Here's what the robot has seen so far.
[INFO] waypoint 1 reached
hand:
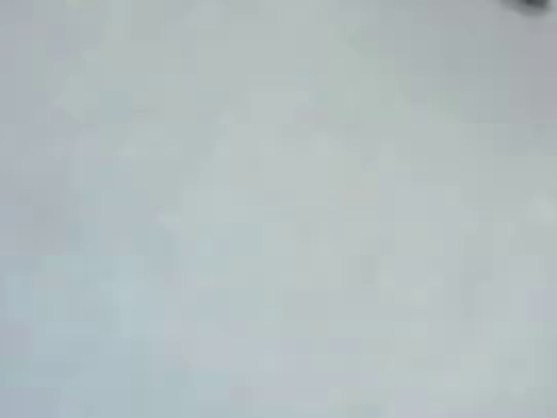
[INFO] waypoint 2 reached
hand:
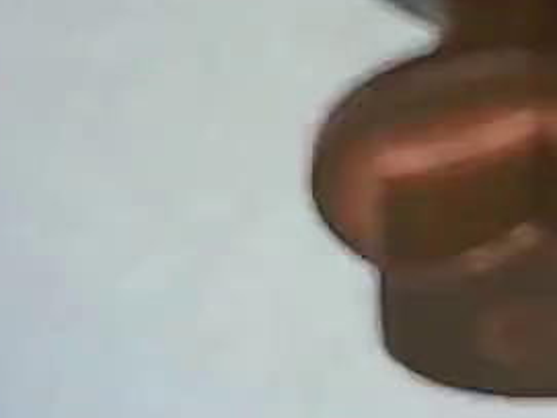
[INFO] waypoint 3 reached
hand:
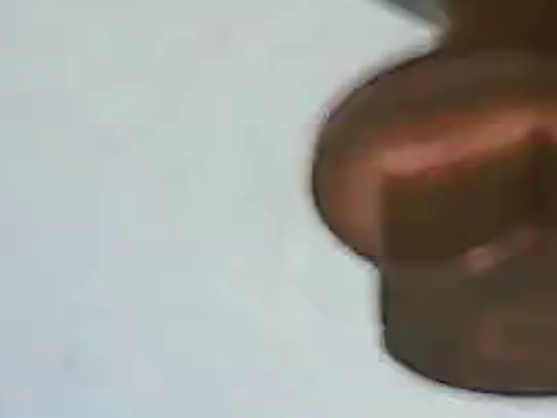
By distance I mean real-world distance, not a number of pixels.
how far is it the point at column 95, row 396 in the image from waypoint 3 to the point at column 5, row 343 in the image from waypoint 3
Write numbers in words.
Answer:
Four centimetres
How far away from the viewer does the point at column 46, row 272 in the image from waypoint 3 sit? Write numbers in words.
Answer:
Thirty-five centimetres
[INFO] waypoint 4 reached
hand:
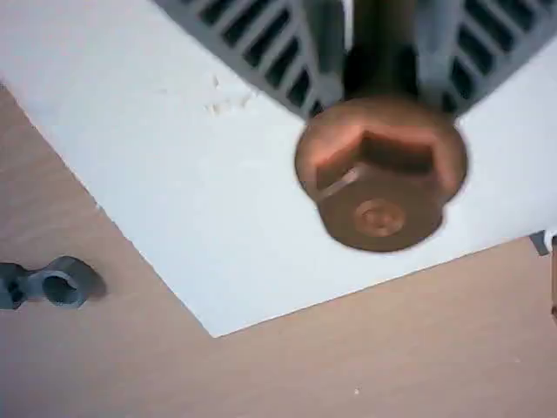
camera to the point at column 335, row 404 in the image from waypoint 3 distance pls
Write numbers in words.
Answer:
Thirty-two centimetres
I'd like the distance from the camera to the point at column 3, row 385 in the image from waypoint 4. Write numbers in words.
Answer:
Twenty-nine centimetres
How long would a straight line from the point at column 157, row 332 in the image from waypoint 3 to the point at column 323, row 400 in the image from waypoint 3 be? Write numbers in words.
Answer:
Six centimetres
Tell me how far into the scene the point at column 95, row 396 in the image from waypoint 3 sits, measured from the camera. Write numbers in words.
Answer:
Thirty-three centimetres
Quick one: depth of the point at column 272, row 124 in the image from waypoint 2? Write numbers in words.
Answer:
Thirty-three centimetres
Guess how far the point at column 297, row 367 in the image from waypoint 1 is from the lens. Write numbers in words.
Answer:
Sixteen centimetres
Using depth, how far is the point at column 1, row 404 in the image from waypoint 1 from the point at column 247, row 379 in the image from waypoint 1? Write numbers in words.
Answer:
Five centimetres
